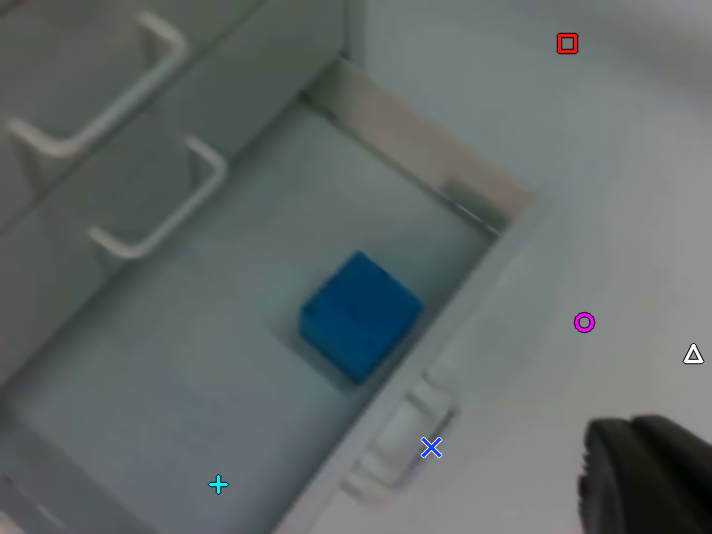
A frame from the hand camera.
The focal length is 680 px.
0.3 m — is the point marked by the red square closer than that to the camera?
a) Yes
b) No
b
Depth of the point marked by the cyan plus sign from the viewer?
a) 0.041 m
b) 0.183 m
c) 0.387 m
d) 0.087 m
c
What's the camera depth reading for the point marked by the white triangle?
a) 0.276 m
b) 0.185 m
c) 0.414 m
c
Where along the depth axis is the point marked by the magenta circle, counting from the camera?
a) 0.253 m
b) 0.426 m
b
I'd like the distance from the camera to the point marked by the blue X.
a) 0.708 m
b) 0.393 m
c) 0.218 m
b
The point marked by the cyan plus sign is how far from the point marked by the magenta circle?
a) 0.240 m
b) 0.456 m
a
